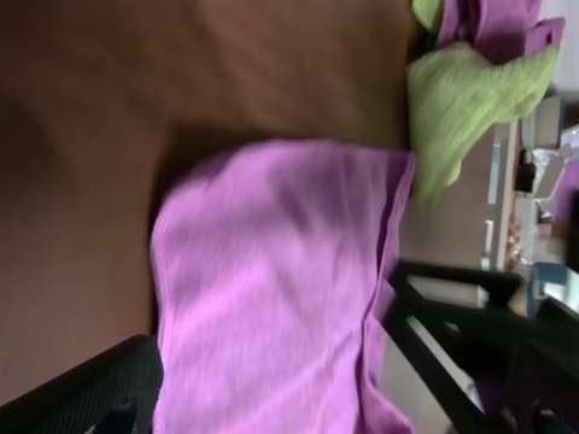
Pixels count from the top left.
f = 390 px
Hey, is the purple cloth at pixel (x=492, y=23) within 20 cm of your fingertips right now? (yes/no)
no
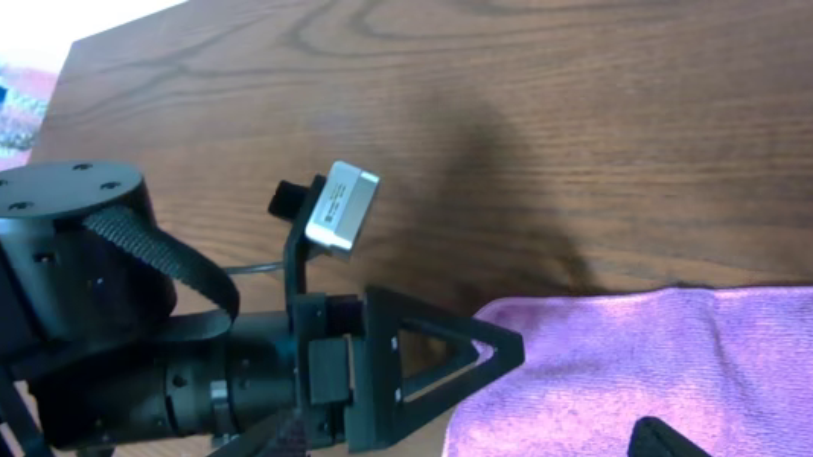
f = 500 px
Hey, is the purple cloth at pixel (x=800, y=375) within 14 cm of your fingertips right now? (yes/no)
no
